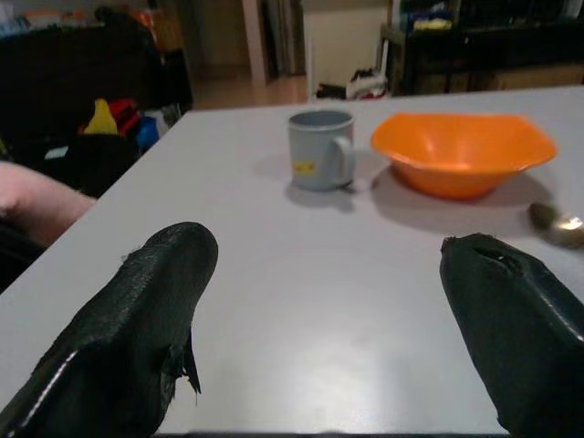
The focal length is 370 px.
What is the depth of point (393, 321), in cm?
26.5
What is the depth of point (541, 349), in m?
0.065
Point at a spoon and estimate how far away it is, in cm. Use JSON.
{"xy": [560, 228], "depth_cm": 32.5}
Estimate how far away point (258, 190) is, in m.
0.455
